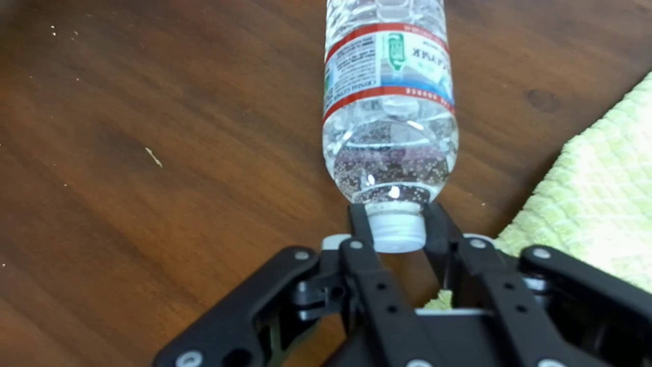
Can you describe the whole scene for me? A clear plastic bottle with a white cap and a red, white and blue label lies on a brown wooden surface, its cap end towards the camera. A black gripper reaches in from the bottom with its jaws on either side of the bottle's neck. A pale yellow-green textured cloth lies on the right, and a few small light specks are scattered on the wood.
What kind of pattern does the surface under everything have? Brown wood grain
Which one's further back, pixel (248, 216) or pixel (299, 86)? Pixel (299, 86) lies farther out.
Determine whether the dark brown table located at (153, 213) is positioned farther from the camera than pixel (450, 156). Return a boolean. true
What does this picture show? A black robotic gripper has its jaws around the neck of a clear plastic bottle lying on a brown wooden surface, next to a pale green-yellow cloth.
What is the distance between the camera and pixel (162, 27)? The depth is 0.243 m.
